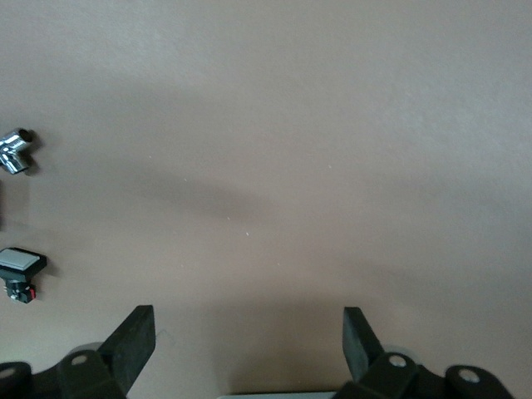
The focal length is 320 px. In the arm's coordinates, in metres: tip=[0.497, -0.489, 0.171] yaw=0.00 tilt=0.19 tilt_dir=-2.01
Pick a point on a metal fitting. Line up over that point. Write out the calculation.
Metal fitting: at (15, 141)
Where the gripper would land: (272, 219)
Error right in the image ≈ -0.254 m
Error up in the image ≈ 0.084 m
Image right, in the arm's axes = (cos(yaw), sin(yaw)) = (cos(0.00), sin(0.00)) = (1.000, 0.000)
Image up, in the arm's axes = (-sin(yaw), cos(yaw)) = (0.000, 1.000)
Move = error right × image right + error up × image up = -0.254 × (1.000, 0.000) + 0.084 × (0.000, 1.000) = (-0.254, 0.084) m
Target = tip + move = (0.497, -0.489) + (-0.254, 0.084) = (0.243, -0.405) m
Distance to move = √((-0.254)² + 0.084²) = 0.268 m
Lined up to begin with (within 0.02 m)? 0.268 ≥ 0.02, so no
